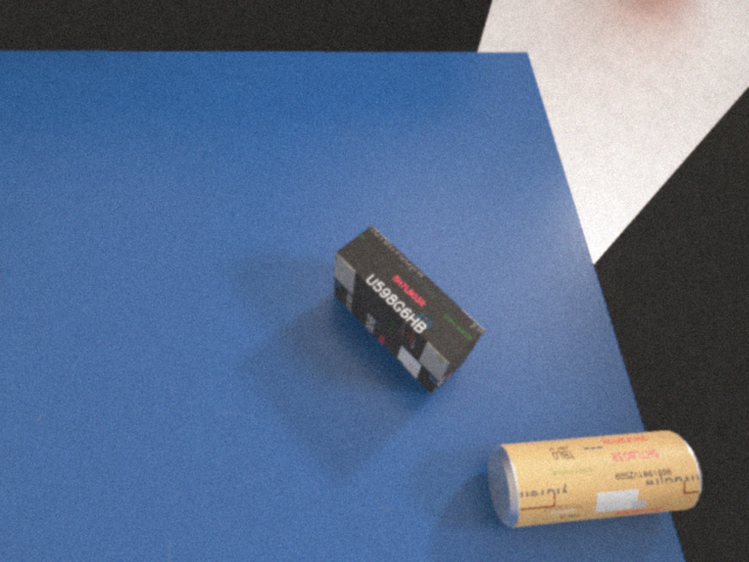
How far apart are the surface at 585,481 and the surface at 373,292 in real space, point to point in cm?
18.8 cm
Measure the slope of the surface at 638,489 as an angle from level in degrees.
30°
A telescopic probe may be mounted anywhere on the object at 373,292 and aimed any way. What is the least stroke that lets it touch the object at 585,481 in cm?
5.9 cm
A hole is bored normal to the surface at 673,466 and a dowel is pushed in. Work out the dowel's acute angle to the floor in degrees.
88°
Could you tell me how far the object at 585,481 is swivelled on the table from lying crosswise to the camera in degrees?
6°
